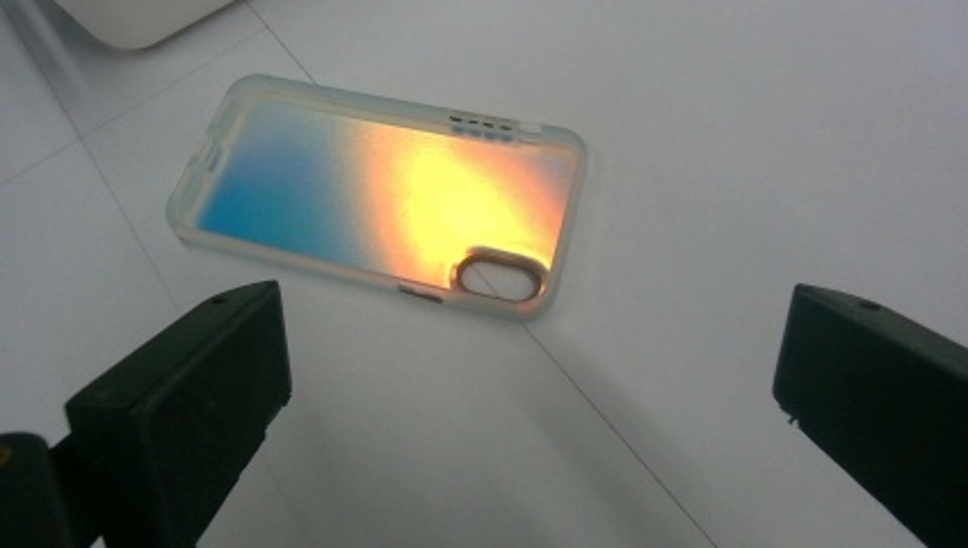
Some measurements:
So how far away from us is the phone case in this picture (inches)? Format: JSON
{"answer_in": 7.4}

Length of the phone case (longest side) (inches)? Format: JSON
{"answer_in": 5.9}

